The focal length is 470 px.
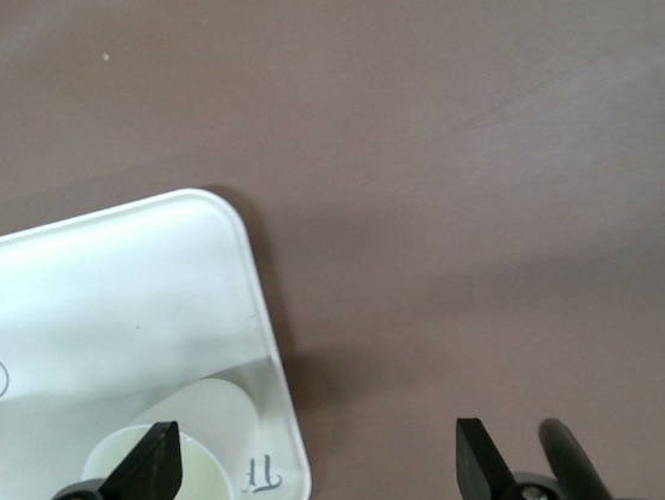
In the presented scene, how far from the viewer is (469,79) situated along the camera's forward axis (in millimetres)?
262

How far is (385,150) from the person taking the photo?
272 mm

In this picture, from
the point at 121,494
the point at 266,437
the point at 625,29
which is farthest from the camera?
the point at 266,437

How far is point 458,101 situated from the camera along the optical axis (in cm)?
26.4

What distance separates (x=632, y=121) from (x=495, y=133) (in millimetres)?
76

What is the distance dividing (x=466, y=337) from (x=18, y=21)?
332 mm

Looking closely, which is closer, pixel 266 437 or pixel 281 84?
pixel 281 84

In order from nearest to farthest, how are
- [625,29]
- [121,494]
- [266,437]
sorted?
[121,494] → [625,29] → [266,437]

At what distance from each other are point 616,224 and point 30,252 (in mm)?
358

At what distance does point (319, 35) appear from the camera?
269 millimetres

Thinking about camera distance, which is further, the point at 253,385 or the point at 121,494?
the point at 253,385

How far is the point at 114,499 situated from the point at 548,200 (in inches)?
9.80

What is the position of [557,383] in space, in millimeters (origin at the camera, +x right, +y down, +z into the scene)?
(136, 80, 276)

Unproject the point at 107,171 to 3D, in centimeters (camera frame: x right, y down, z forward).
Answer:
(-14.0, -4.9, 29.4)

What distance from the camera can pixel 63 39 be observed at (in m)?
0.29

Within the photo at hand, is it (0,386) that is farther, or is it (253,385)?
(0,386)

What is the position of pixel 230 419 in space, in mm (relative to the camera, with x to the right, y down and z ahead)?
(-57, 94, 261)

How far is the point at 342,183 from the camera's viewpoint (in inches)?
10.92

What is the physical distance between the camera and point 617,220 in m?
0.26

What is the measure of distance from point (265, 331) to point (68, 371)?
0.14 metres

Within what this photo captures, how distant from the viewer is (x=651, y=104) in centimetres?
25.1

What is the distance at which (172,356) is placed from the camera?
30.1cm

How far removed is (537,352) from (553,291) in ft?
0.13
